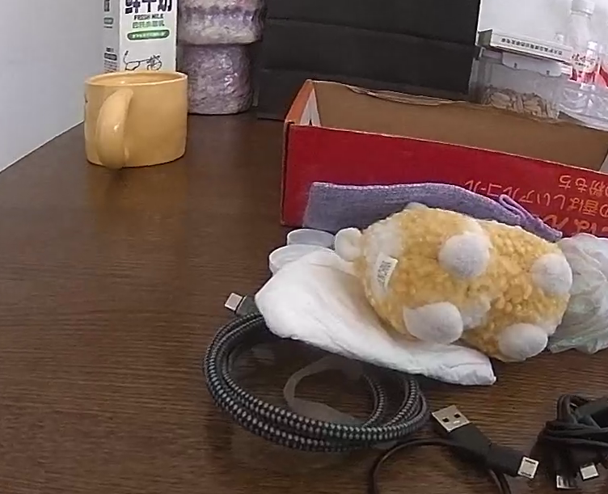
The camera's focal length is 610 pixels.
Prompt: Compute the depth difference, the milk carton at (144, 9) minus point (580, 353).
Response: 35.8 cm

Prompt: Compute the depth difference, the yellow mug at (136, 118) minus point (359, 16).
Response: -19.4 cm

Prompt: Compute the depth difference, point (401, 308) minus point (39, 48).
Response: -59.2 cm

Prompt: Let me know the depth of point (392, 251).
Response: 23.8 cm

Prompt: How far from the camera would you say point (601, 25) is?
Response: 74.6 cm

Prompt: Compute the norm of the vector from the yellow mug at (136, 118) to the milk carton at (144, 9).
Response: 22.5 cm

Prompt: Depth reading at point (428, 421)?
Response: 23.1 cm

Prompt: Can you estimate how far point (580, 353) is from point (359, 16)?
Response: 53.2 cm

